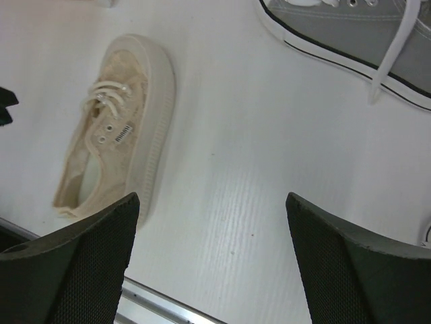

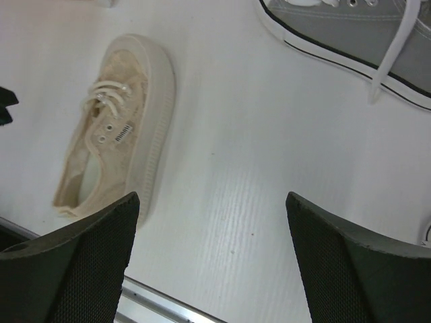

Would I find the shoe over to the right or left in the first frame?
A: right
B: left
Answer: B: left
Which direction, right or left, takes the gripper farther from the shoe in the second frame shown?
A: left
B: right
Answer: B: right
